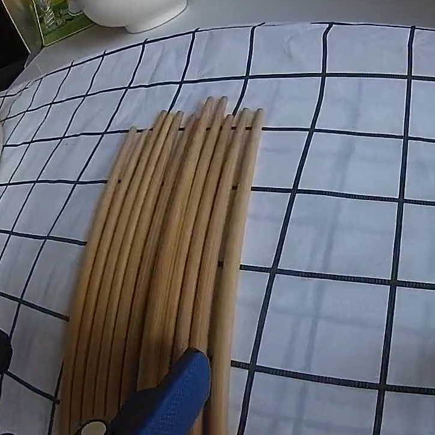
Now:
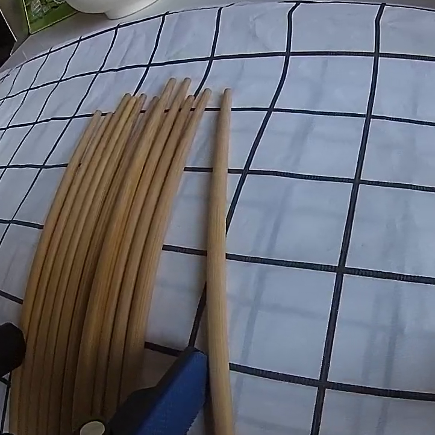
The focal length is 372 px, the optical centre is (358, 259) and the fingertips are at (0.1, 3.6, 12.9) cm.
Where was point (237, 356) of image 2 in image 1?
[301, 365]
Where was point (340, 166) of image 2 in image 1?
[383, 186]
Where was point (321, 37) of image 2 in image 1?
[355, 59]
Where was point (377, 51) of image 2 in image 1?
[410, 74]
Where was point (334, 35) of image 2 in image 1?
[367, 57]
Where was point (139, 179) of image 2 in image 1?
[188, 196]
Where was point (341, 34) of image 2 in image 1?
[374, 56]
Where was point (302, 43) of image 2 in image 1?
[337, 64]
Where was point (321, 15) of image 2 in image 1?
[354, 38]
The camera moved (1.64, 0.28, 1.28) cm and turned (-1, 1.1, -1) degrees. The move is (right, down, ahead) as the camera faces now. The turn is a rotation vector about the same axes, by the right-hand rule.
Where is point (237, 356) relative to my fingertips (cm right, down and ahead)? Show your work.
Match in image 1: (301, 365)
Lens distortion: too large to triangulate
Estimated depth ≈ 11.6 cm
Right of the camera ≈ -4.0 cm
Down from the camera ≈ 3.2 cm
From the fingertips = (right, down, depth) − fingertips = (-4.0, 3.2, 11.6) − (0.1, 3.6, 12.9) = (-4.1, -0.4, -1.3) cm
Is that point where the fingertips would close? maybe
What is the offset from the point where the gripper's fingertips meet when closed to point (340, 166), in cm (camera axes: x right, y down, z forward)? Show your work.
Match in image 1: (383, 186)
Lens distortion: small
With the camera's turn undone = (383, 186) rotated by (1, -1.1, 1) degrees = (377, 180)
Shift in x = 377 − 340 = 37 px
Pixels from centre = 377 − 358 = 19 px
Depth = (focal length × move right − pixels from centre × move ahead) / shift = (372 × 1.64 − 19 × 1.28) / 37 = (610.08 − 24.32) / 37 = 585.76 / 37 = 15.8 cm
Right of the camera = (x − centre x) × depth / focal length = (340 − 358) × 15.8 / 372 = -0.8 cm
Down from the camera = (y − centre y) × depth / focal length = (166 − 259) × 15.8 / 372 = -4.0 cm
From the fingertips = (right, down, depth) − fingertips = (-0.8, -4.0, 15.8) − (0.1, 3.6, 12.9) = (-0.9, -7.6, 2.9) cm
Is that point where the fingertips would close? no
